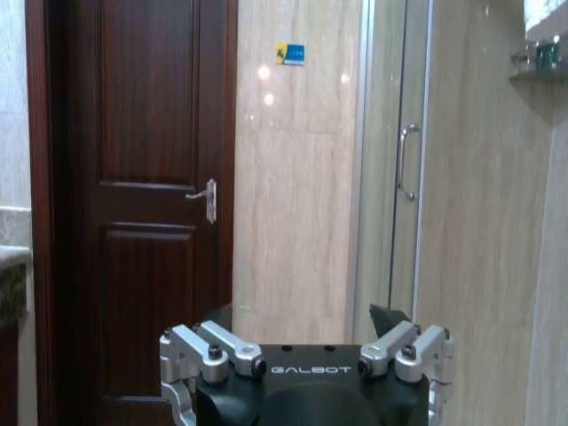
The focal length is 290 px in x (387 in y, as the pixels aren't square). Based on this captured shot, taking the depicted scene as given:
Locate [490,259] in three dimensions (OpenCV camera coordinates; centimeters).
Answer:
(92.8, 14.9, 131.7)

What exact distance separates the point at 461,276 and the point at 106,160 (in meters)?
1.636

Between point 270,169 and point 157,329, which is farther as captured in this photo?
point 157,329

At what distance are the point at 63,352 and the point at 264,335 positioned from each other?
892 mm

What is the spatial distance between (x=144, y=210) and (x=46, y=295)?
452mm

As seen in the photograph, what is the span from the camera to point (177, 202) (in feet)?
4.272

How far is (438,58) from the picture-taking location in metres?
1.216

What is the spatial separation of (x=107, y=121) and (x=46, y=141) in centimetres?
22.6

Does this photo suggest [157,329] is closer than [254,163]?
No

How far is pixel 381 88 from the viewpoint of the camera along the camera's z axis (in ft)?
3.949

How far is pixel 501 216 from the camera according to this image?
4.305 feet

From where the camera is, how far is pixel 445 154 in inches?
50.27

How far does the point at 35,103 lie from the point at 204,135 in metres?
0.641

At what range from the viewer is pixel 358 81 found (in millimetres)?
1231

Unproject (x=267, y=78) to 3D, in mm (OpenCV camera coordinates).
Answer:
(-84, -432, 1207)

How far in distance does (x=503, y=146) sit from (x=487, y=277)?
0.448 meters

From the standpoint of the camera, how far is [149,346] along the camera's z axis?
134.2cm

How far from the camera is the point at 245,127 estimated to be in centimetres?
121.0

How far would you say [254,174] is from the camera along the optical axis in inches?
48.12

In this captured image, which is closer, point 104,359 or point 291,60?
point 291,60

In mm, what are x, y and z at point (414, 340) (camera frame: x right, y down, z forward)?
(66, 48, 149)
